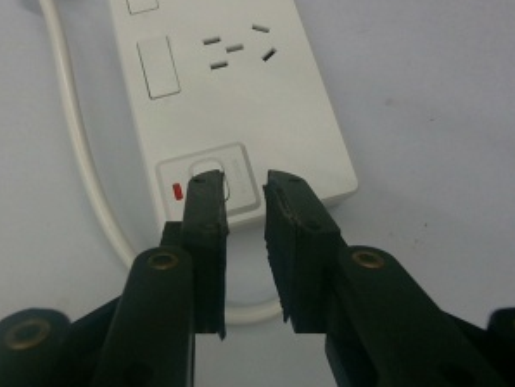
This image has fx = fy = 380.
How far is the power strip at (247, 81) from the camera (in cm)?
16.5
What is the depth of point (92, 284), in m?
0.169
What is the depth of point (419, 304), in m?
0.061
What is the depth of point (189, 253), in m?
0.075
